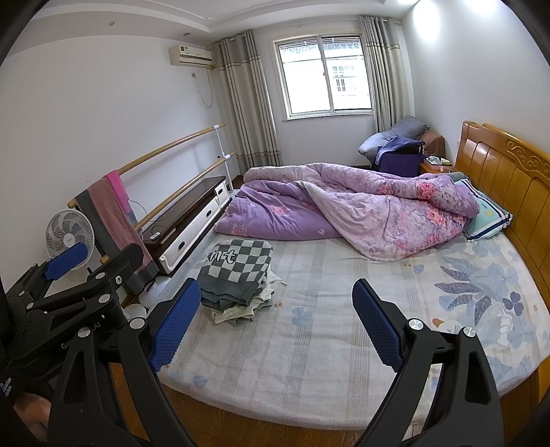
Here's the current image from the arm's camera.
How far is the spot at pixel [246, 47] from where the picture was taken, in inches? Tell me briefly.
In this image, the depth of the spot at pixel [246, 47] is roughly 97.4 in.

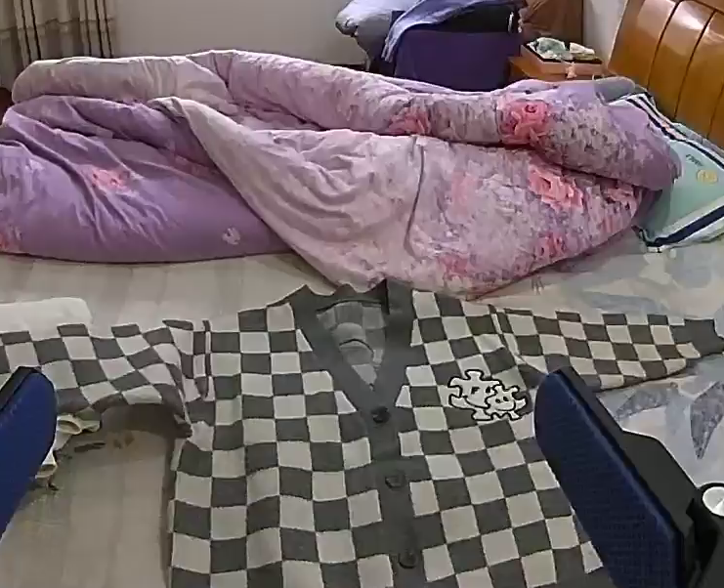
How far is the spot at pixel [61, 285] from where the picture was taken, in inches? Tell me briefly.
In this image, the depth of the spot at pixel [61, 285] is roughly 41.4 in.

